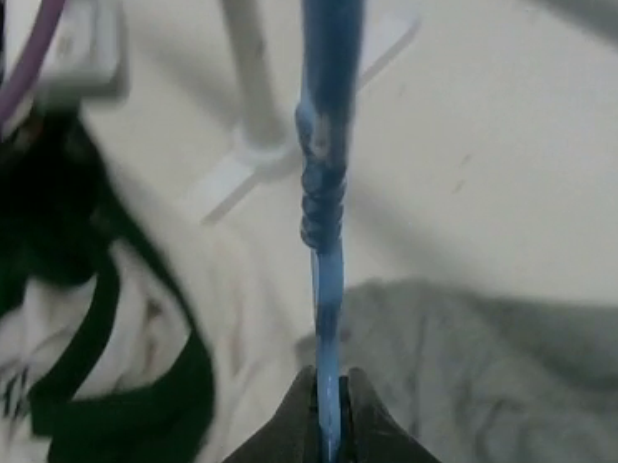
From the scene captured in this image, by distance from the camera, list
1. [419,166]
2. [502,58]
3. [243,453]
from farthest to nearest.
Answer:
[502,58]
[419,166]
[243,453]

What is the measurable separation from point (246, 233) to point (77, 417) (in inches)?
7.75

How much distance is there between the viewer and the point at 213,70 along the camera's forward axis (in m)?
0.608

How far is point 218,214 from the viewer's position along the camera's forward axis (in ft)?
1.741

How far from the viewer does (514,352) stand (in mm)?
429

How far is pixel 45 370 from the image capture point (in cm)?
42.7

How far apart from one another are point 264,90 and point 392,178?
13.1 cm

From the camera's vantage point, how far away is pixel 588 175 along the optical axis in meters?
0.523

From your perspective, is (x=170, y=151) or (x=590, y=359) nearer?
(x=590, y=359)

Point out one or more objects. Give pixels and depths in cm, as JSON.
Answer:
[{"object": "t-shirt", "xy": [30, 359], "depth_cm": 42.4}]

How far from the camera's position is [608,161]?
528 millimetres

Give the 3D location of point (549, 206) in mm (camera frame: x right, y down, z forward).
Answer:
(190, -20, 513)

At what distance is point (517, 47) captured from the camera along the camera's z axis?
590 millimetres

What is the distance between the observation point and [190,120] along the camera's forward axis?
584mm

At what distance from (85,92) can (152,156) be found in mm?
294

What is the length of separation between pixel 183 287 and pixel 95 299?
0.202 feet

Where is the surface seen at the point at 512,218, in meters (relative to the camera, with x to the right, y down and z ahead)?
(0.161, -0.010, 0.511)

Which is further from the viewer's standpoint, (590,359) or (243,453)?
(590,359)
